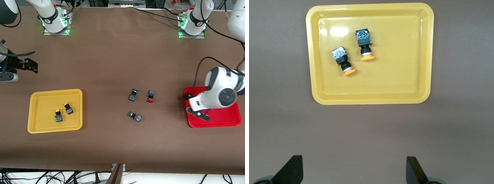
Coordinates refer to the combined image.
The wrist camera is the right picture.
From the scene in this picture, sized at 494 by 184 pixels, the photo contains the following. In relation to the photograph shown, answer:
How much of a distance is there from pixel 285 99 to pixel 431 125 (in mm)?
454

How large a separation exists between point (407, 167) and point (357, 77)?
39.3cm

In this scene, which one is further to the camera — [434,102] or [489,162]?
[489,162]

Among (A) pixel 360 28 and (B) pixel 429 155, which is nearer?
(A) pixel 360 28

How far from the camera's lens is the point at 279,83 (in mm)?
519

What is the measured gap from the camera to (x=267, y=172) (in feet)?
1.891

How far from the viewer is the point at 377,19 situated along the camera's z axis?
1.592 ft

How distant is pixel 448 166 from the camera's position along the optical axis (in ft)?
1.862

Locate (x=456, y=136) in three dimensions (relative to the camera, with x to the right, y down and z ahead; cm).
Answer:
(26.5, 13.8, 54.8)

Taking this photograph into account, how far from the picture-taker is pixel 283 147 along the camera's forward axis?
0.558 meters

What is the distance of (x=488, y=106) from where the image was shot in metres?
0.529

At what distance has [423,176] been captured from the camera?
0.378 ft

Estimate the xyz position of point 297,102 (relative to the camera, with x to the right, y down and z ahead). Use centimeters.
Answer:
(-22.5, 3.2, 53.0)

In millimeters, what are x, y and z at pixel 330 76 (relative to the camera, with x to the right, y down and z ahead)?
(-120, -45, 516)

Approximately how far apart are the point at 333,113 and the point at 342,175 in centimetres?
21.8

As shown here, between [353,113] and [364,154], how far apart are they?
0.142 m

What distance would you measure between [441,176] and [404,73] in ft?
1.193

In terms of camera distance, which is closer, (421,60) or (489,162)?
(421,60)

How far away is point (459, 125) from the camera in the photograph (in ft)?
1.776

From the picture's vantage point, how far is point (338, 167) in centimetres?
57.1

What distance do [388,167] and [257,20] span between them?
0.588 m

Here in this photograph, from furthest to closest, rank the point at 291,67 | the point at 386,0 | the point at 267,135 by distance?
the point at 267,135 > the point at 291,67 > the point at 386,0

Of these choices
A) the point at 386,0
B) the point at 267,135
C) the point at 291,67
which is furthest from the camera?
the point at 267,135
